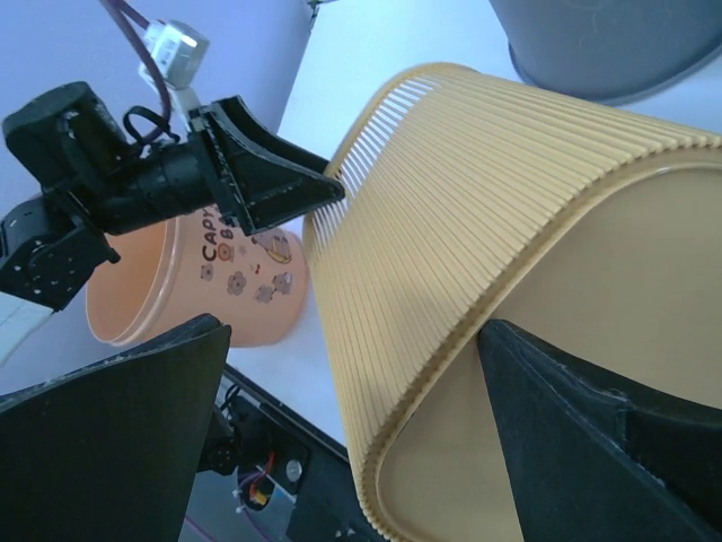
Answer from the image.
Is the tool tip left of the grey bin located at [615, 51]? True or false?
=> True
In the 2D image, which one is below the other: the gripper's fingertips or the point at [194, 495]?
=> The point at [194, 495] appears below the gripper's fingertips in the 2D image.
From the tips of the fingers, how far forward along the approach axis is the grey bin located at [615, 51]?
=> 12.9 in along the approach axis.
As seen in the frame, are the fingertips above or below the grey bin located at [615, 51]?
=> The fingertips appear below the grey bin located at [615, 51] in the frame.
